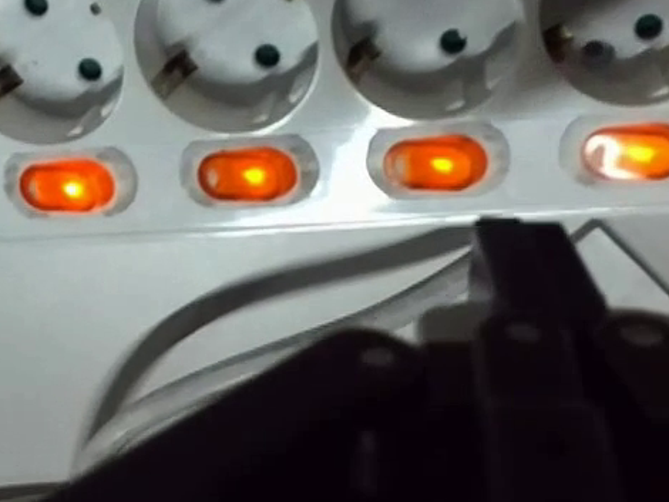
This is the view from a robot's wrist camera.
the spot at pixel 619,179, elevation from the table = 5 centimeters
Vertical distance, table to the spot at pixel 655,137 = 5 centimeters
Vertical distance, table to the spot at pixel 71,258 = 0 centimeters
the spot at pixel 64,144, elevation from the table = 5 centimeters
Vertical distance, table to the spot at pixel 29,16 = 3 centimeters
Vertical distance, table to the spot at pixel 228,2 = 3 centimeters
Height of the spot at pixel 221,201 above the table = 5 centimeters
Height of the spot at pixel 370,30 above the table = 3 centimeters
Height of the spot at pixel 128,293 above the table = 0 centimeters
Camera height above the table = 26 centimeters
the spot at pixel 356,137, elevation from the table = 5 centimeters
